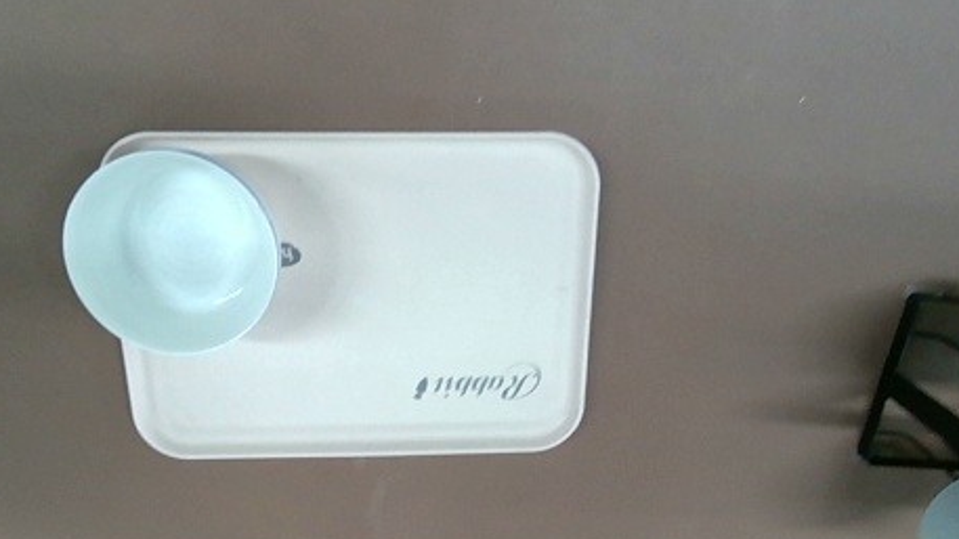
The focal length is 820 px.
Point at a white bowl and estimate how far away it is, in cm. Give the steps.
Pixel: (173, 252)
Edges: (93, 175), (249, 330)
Size in pixels = sqrt((249 - 93)^2 + (330 - 175)^2) = 220 px
Physical size ≈ 12.1 cm
Distance from the camera = focal length * physical size / size in pixels = 820 * 12.1 / 220 = 45.1 cm
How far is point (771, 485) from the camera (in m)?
0.609
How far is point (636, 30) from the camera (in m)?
0.485
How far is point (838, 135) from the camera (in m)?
0.515
